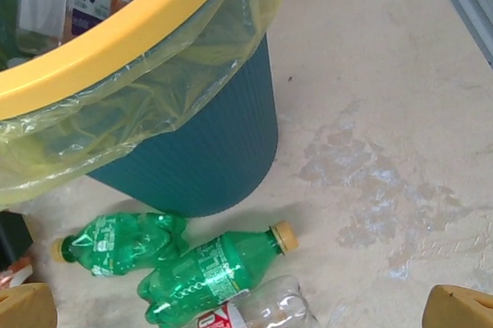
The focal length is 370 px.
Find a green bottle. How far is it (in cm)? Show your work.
Pixel: (187, 286)
Opposite edges: (149, 306), (293, 234)
Span in the image = √((293 − 149)² + (306 − 234)²) = 161 px
Physical span ≈ 15.3 cm
Distance from the camera = focal length × physical span / span in the image = 370 × 15.3 / 161 = 35.2 cm
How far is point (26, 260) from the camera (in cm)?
41.8
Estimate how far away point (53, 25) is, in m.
0.256
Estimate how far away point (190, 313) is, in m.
0.350
